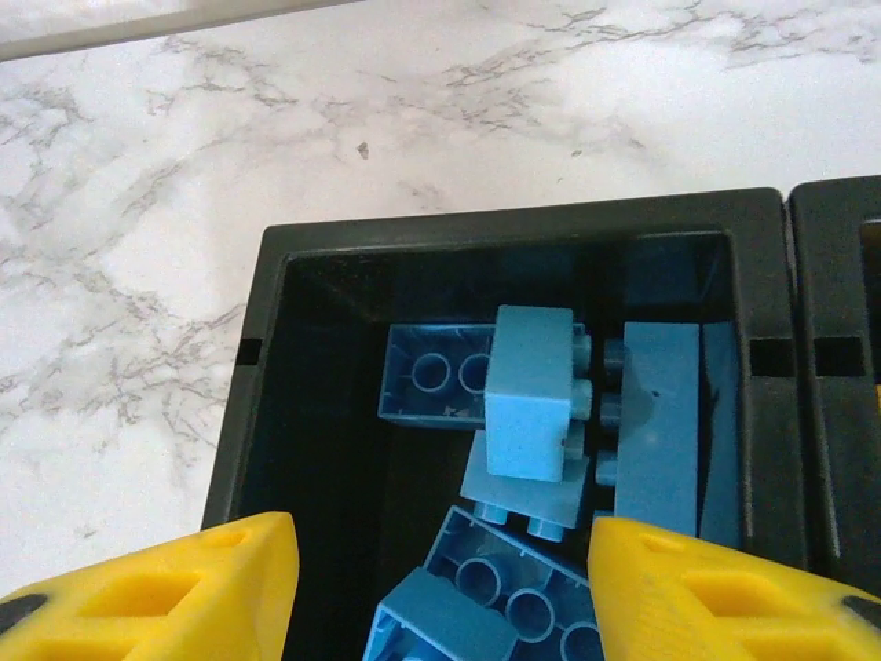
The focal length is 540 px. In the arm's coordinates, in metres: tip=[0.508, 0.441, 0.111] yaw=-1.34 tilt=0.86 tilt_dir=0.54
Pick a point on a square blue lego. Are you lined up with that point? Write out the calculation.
Square blue lego: at (533, 395)
Spot straight below the gripper: (520, 546)
Offset right in the image ≈ 0.013 m
Offset up in the image ≈ 0.031 m
Image right, in the arm's axes = (cos(yaw), sin(yaw)) = (cos(-1.34), sin(-1.34)) = (0.229, -0.973)
Image up, in the arm's axes = (-sin(yaw), cos(yaw)) = (0.973, 0.229)
Move = offset right * image right + offset up * image up = 0.013 * (0.229, -0.973) + 0.031 * (0.973, 0.229) = (0.033, -0.006) m
New position = tip + move = (0.508, 0.441) + (0.033, -0.006) = (0.541, 0.435) m
Length of the move = sqrt(0.033^2 + (-0.006)^2) = 0.034 m
Lined up (within 0.02 m)? 0.034 >= 0.02, so no
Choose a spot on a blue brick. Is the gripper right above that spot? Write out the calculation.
Blue brick: at (435, 361)
Spot straight below the gripper: (520, 546)
Offset right in the image ≈ -0.026 m
Offset up in the image ≈ 0.056 m
Image right, in the arm's axes = (cos(yaw), sin(yaw)) = (cos(-1.34), sin(-1.34)) = (0.229, -0.973)
Image up, in the arm's axes = (-sin(yaw), cos(yaw)) = (0.973, 0.229)
Move = offset right * image right + offset up * image up = -0.026 * (0.229, -0.973) + 0.056 * (0.973, 0.229) = (0.049, 0.038) m
New position = tip + move = (0.508, 0.441) + (0.049, 0.038) = (0.557, 0.479) m
Length of the move = sqrt(0.049^2 + 0.038^2) = 0.062 m
Lined up (within 0.02 m)? 0.062 >= 0.02, so no
